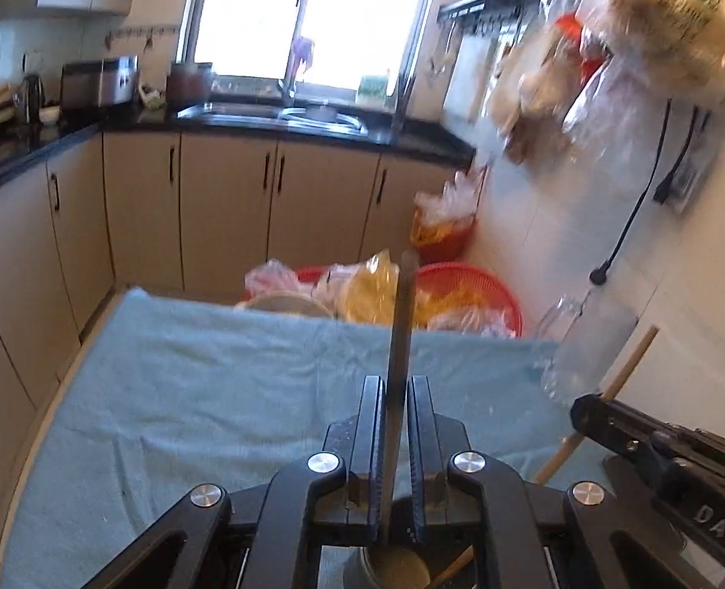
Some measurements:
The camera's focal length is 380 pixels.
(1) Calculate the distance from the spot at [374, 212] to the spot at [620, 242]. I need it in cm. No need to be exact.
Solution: It comes to 96 centimetres.
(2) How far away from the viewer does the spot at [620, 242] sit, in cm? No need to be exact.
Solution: I'd say 58 centimetres.
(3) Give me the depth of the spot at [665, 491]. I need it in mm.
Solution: I'd estimate 77 millimetres.
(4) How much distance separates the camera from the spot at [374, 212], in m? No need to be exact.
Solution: About 1.41 metres from the camera.
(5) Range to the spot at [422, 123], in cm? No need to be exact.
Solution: It's 169 centimetres away.
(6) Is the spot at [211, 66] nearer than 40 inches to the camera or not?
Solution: no
